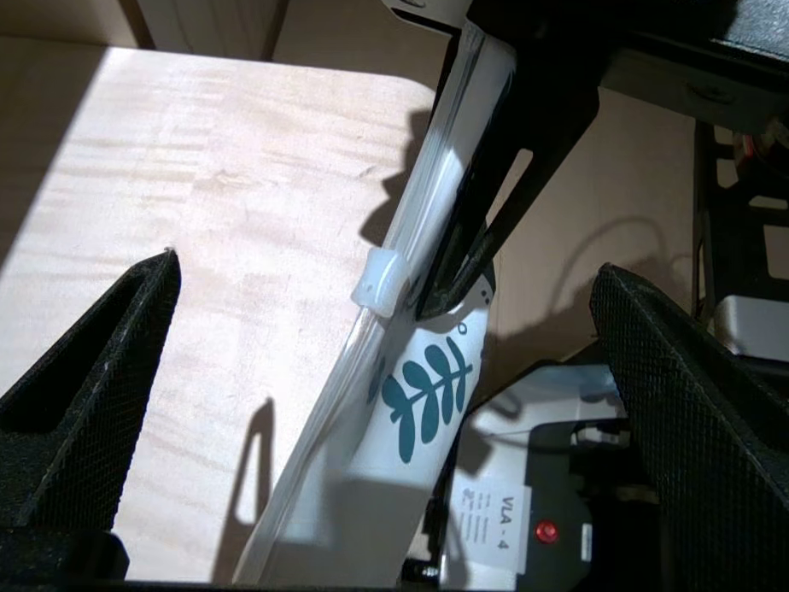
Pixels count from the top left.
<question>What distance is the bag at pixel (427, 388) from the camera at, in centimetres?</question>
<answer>about 15 centimetres</answer>
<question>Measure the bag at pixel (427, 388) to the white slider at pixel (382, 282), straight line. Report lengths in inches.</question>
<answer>about 2 inches</answer>
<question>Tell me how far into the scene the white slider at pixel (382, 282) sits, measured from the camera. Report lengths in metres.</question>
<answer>about 0.11 metres</answer>
